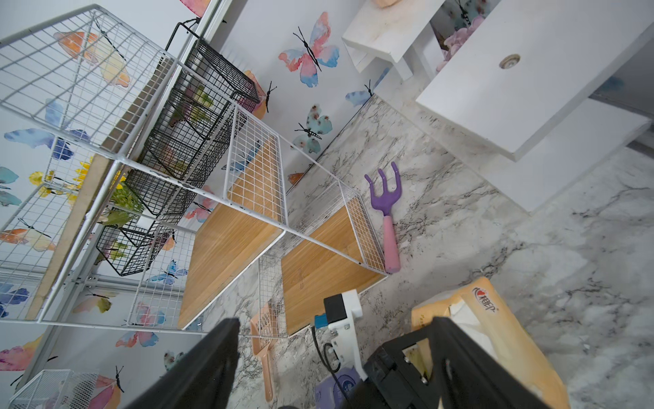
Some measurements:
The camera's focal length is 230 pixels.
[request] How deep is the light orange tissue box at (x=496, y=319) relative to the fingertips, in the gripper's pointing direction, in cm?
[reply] 9.0 cm
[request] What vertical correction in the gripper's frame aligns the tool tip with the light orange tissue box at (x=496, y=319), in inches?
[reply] Down by 4.1 in
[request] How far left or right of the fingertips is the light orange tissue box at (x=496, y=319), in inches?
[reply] Right by 6.3 in
